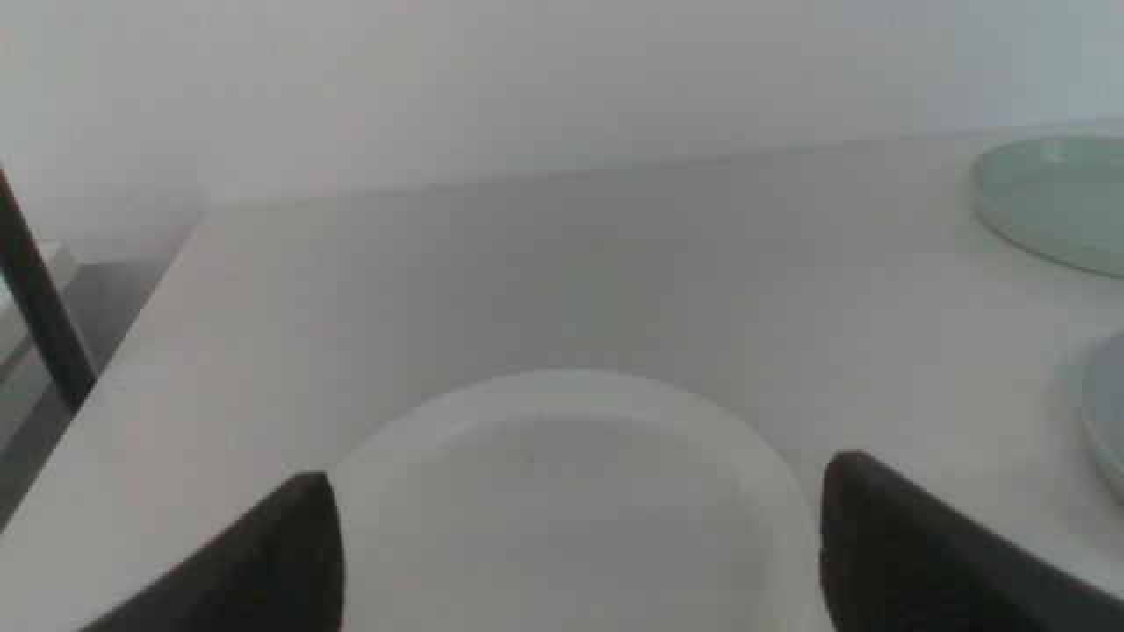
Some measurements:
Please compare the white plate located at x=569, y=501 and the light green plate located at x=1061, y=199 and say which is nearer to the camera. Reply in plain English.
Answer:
The nearer one is the white plate.
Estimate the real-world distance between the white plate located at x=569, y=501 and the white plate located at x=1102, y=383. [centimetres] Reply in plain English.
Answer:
It comes to 25.2 cm.
